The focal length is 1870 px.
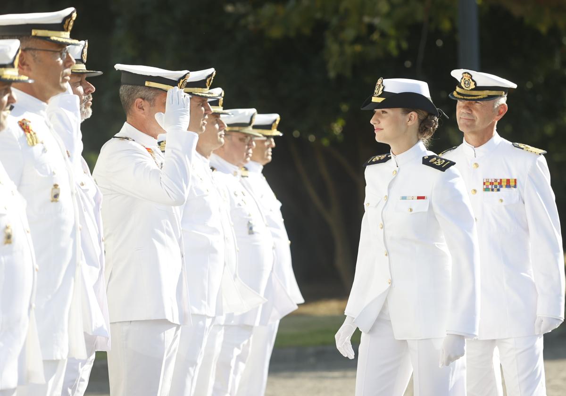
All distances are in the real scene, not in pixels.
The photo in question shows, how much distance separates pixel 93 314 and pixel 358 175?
22896mm

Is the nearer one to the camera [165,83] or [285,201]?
[165,83]

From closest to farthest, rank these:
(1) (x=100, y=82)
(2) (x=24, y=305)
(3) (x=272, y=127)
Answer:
(2) (x=24, y=305) < (3) (x=272, y=127) < (1) (x=100, y=82)

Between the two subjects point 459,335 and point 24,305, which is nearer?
point 24,305

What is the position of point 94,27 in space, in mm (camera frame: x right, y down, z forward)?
(-3279, -2960, 32469)

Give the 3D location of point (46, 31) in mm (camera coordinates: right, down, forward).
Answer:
(-968, -682, 7672)

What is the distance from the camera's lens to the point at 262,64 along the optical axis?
26812mm

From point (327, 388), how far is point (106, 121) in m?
14.2

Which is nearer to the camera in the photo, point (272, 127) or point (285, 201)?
point (272, 127)

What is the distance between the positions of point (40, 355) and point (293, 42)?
68.5 feet

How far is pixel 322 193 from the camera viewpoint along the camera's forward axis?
34656 mm

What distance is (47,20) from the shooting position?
7707mm

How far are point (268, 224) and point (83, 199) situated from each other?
22.9 feet

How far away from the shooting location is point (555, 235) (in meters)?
10.1

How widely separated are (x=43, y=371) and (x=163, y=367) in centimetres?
209

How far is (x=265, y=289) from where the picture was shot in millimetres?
13547

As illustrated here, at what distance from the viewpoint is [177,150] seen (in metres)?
8.74

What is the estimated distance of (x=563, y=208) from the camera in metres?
43.4

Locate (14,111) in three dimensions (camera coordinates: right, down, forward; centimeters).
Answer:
(-105, -34, 730)

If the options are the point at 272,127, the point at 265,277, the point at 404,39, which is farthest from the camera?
the point at 404,39

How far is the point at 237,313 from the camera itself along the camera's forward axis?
11117 mm

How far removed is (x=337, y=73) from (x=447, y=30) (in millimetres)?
1706

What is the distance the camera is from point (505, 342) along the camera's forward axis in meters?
10.2
